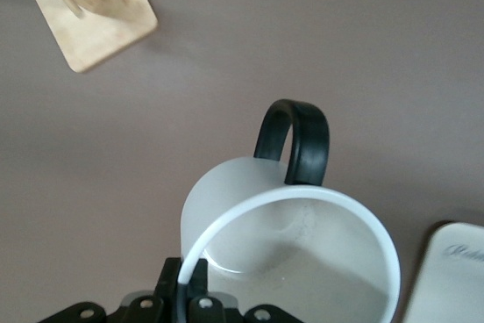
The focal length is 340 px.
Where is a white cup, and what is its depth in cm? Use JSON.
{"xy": [300, 248], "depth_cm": 21.0}
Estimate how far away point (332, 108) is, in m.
0.505
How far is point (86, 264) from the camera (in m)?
0.604
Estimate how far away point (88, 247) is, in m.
0.598
